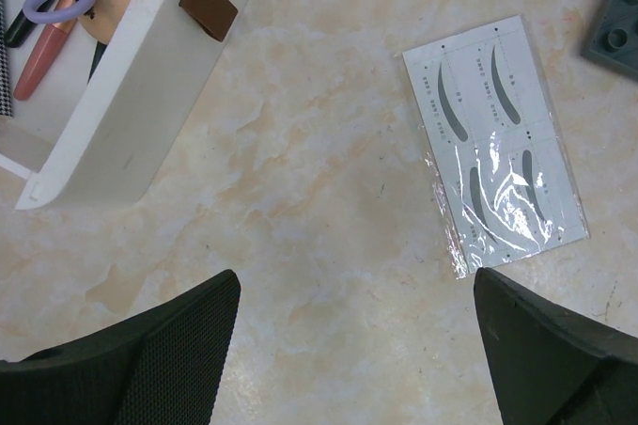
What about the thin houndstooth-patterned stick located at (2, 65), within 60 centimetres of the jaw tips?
yep
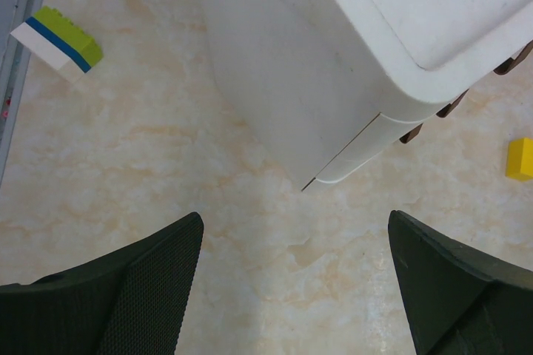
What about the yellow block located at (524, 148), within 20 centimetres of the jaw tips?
nope
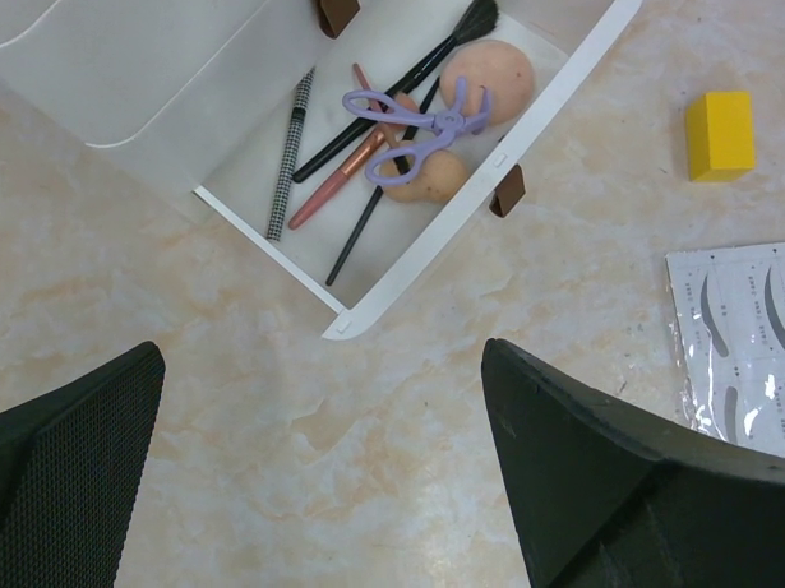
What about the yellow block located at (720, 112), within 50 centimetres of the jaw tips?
yep
